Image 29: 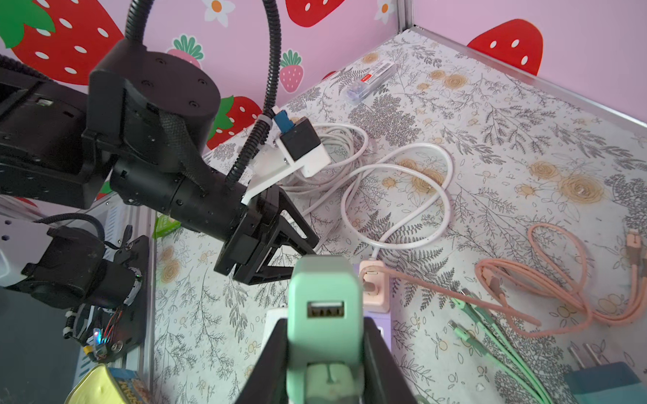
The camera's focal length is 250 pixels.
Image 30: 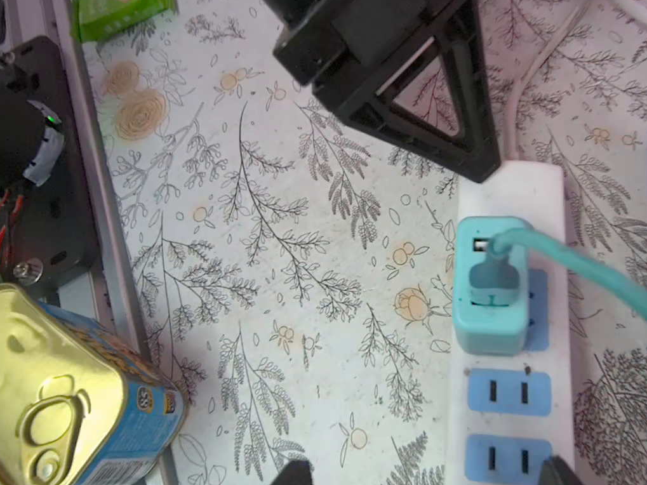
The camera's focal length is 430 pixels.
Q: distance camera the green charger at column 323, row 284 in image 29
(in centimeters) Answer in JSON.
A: {"estimate_cm": 7.7}
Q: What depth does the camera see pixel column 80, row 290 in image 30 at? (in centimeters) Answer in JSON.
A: {"estimate_cm": 30.1}
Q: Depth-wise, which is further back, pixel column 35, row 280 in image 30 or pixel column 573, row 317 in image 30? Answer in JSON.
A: {"estimate": "pixel column 35, row 280 in image 30"}
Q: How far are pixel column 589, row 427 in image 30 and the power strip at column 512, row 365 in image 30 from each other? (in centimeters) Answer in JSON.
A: {"estimate_cm": 5.0}
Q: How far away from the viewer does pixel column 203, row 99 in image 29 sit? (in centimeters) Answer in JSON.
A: {"estimate_cm": 17.2}
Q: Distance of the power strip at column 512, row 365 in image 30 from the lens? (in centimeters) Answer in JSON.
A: {"estimate_cm": 16.6}
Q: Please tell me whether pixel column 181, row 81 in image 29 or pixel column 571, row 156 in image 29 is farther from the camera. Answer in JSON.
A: {"estimate": "pixel column 571, row 156 in image 29"}
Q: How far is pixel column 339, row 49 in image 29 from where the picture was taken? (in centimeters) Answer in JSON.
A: {"estimate_cm": 63.0}
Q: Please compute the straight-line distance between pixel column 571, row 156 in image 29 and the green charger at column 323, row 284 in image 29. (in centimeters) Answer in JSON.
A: {"estimate_cm": 41.4}
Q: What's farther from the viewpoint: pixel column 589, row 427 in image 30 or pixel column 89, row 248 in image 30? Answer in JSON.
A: {"estimate": "pixel column 89, row 248 in image 30"}
